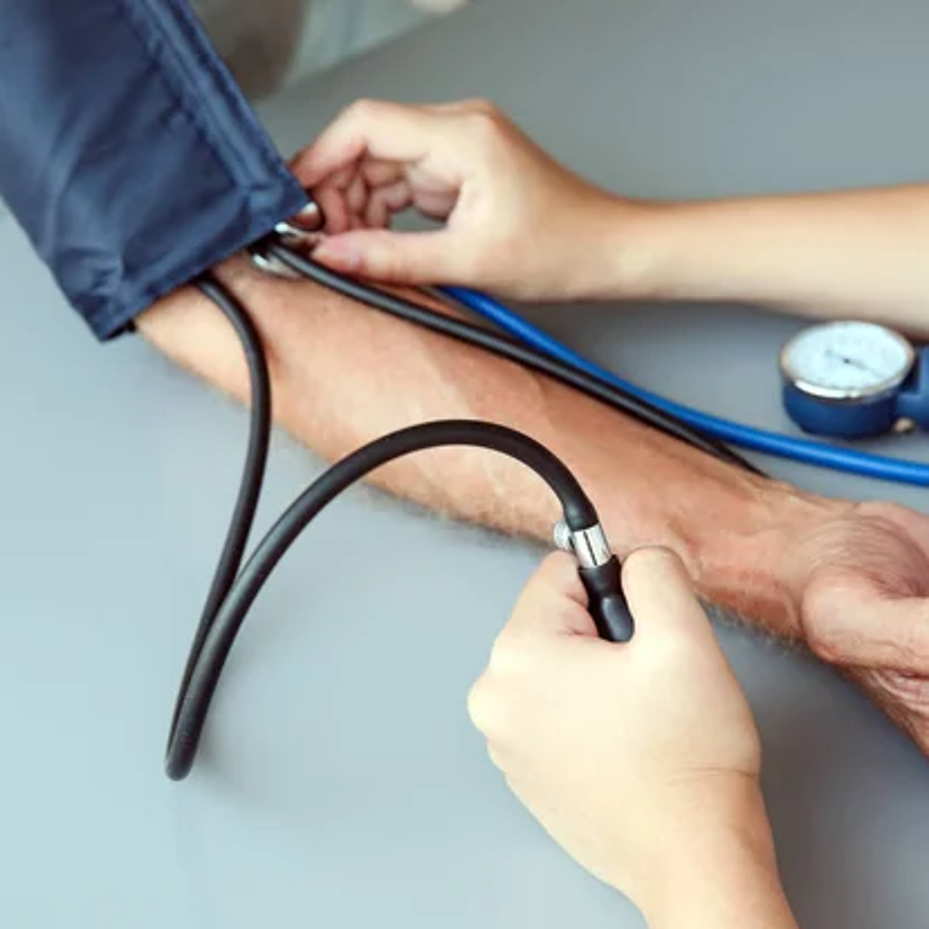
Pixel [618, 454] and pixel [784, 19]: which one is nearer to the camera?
Pixel [618, 454] is the nearer one.
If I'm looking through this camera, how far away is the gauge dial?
It's about 0.975 m away.
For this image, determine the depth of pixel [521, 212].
1.002 m or so.
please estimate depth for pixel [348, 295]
Its depth is about 0.991 m.
